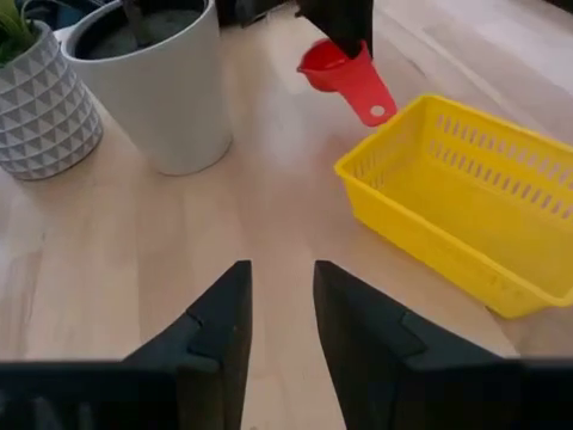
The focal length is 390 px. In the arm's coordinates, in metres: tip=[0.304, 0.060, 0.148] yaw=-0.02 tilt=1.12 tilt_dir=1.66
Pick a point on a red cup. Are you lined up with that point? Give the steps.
Red cup: at (345, 78)
Spot straight below the gripper: (335, 428)
Offset right in the image ≈ 0.051 m
Offset up in the image ≈ 0.270 m
Image right, in the arm's axes = (cos(yaw), sin(yaw)) = (cos(-0.02), sin(-0.02)) = (1.000, -0.020)
Image up, in the arm's axes = (-sin(yaw), cos(yaw)) = (0.020, 1.000)
Move = offset right * image right + offset up * image up = 0.051 * (1.000, -0.020) + 0.270 * (0.020, 1.000) = (0.056, 0.269) m
New position = tip + move = (0.304, 0.060) + (0.056, 0.269) = (0.360, 0.329) m
Length of the move = sqrt(0.056^2 + 0.269^2) = 0.275 m
Lined up (within 0.02 m)? 0.275 >= 0.02, so no
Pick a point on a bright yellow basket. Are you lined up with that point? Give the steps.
Bright yellow basket: at (492, 215)
Spot straight below the gripper: (335, 428)
Offset right in the image ≈ 0.137 m
Offset up in the image ≈ 0.137 m
Image right, in the arm's axes = (cos(yaw), sin(yaw)) = (cos(-0.02), sin(-0.02)) = (1.000, -0.020)
Image up, in the arm's axes = (-sin(yaw), cos(yaw)) = (0.020, 1.000)
Move = offset right * image right + offset up * image up = 0.137 * (1.000, -0.020) + 0.137 * (0.020, 1.000) = (0.140, 0.134) m
New position = tip + move = (0.304, 0.060) + (0.140, 0.134) = (0.444, 0.194) m
Length of the move = sqrt(0.140^2 + 0.134^2) = 0.194 m
Lined up (within 0.02 m)? 0.194 >= 0.02, so no
